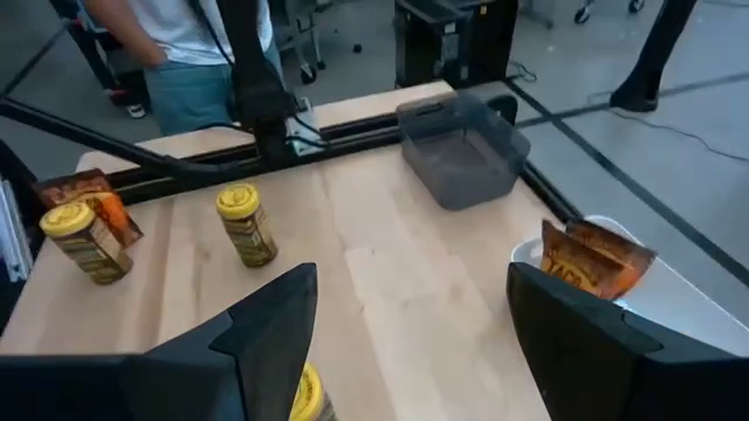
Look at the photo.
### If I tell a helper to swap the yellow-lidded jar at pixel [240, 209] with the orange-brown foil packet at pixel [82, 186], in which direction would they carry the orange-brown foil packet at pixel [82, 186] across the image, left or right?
right

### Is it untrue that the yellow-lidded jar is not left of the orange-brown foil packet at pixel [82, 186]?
no

